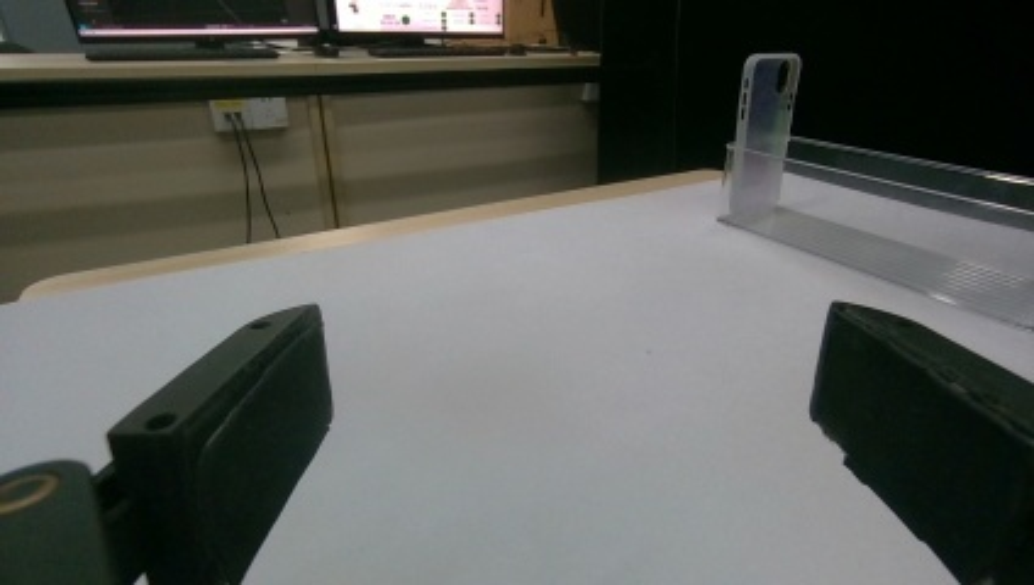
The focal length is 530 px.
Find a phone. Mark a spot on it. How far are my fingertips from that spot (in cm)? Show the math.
Where the fingertips would meet: at (562, 328), depth: about 11.4 cm
Phone: at (766, 84), depth: about 46.3 cm
Ahead = object depth - fingertip depth = 46.3 - 11.4 = 34.9 cm
Right of the fingertips: about 21.0 cm
Down from the fingertips: about -19.2 cm
Distance = sqrt(ahead^2 + right^2 + down^2) = sqrt(34.9^2 + 21.0^2 + (-19.2)^2) = 45.0 cm
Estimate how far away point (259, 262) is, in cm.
40.4
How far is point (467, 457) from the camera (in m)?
0.234
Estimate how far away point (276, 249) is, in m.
0.490
